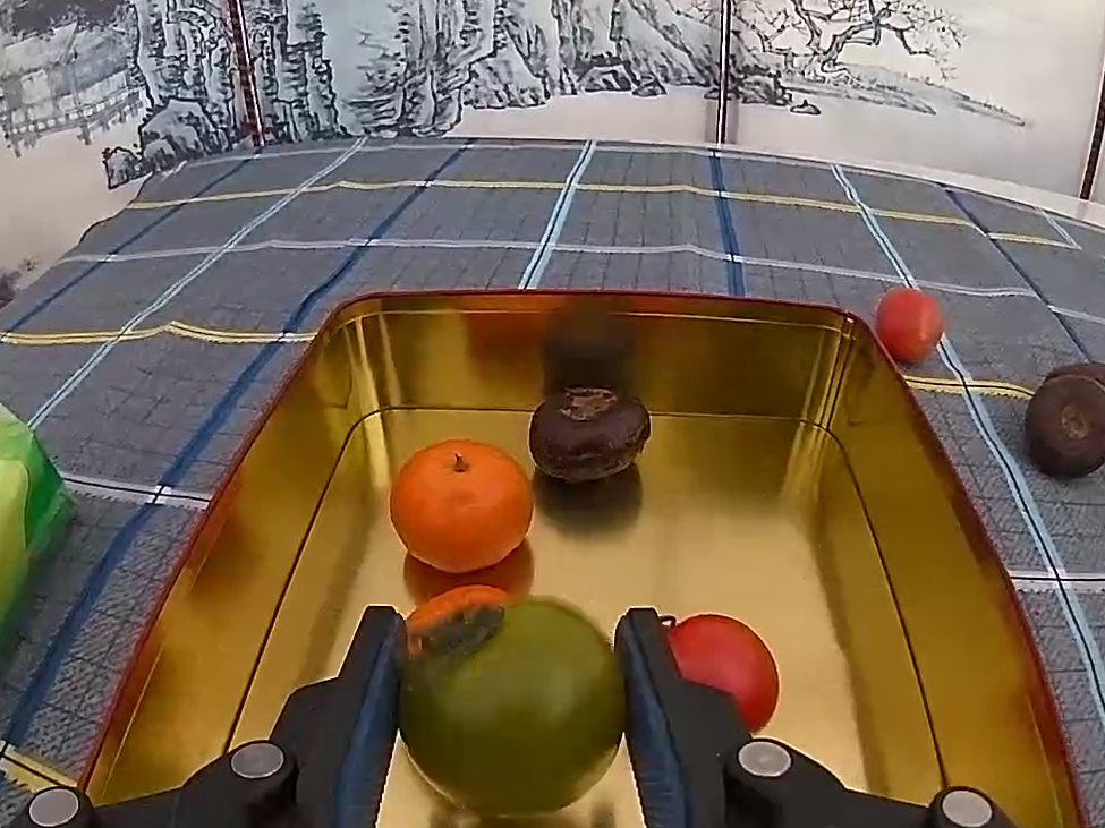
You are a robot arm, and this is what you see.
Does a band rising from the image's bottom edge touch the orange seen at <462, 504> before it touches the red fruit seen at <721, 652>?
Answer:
No.
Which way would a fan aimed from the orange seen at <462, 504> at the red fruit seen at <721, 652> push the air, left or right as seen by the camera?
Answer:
Right.
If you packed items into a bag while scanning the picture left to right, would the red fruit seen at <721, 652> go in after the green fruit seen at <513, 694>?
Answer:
Yes.
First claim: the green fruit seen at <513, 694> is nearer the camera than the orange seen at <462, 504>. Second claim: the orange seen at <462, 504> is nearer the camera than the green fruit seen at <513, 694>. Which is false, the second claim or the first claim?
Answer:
The second claim.
